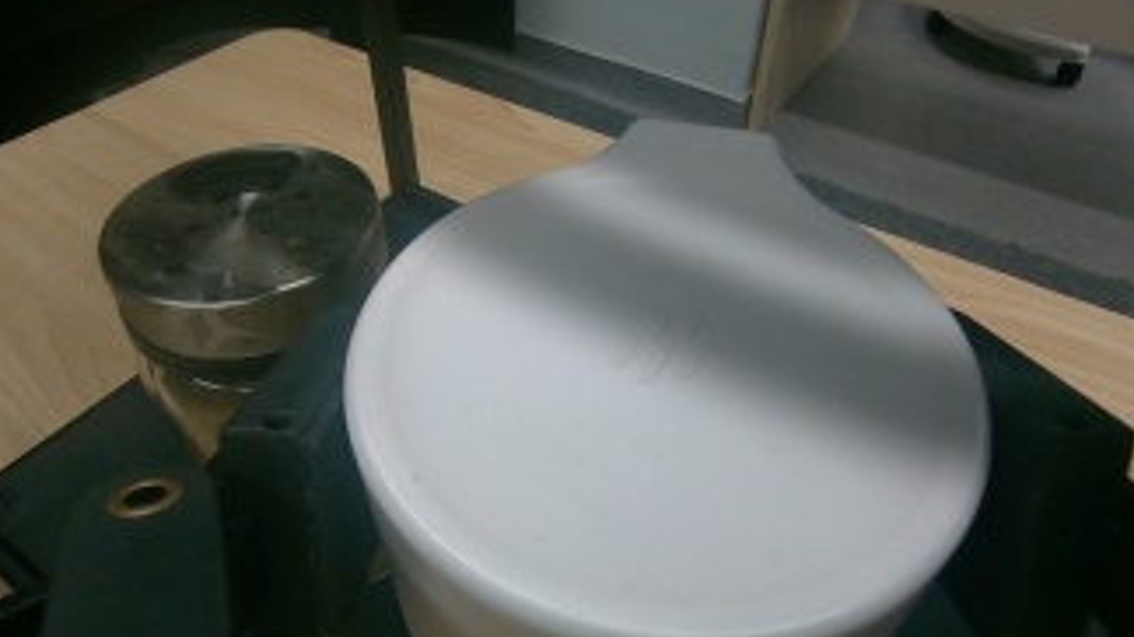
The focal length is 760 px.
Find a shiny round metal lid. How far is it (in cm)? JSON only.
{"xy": [236, 243], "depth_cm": 14.4}
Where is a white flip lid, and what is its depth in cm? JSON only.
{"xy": [666, 386], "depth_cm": 7.5}
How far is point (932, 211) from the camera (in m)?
1.484
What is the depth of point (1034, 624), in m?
0.075
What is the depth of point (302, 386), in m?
0.079
